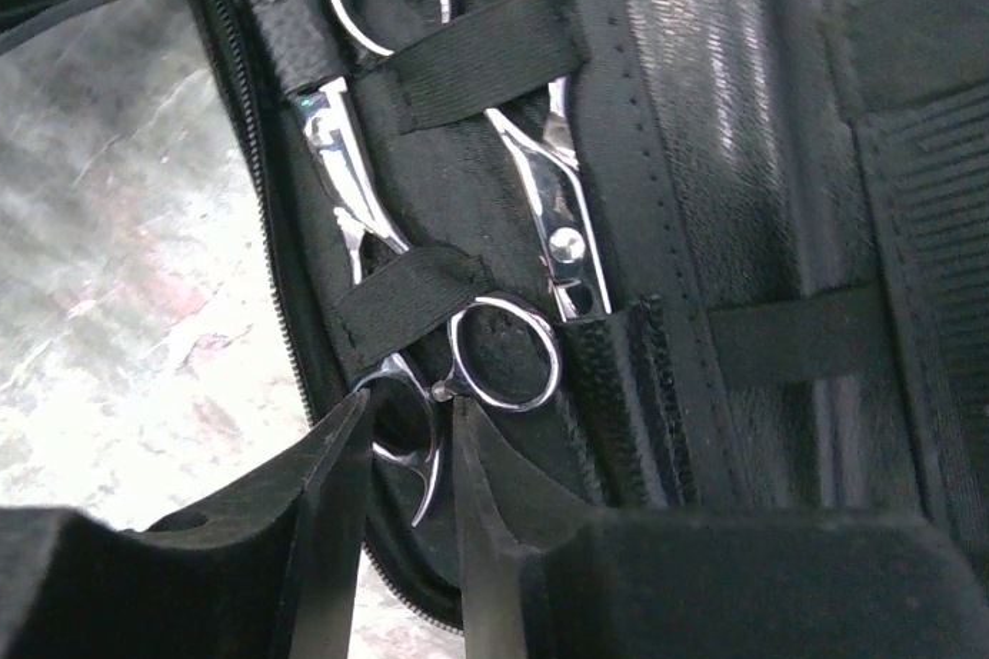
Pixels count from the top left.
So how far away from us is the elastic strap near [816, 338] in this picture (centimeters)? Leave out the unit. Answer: 12.6
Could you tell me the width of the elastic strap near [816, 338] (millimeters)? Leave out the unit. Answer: 17
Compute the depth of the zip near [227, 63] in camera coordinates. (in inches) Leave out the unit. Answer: 5.7
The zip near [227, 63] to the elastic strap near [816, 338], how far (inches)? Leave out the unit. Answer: 5.6
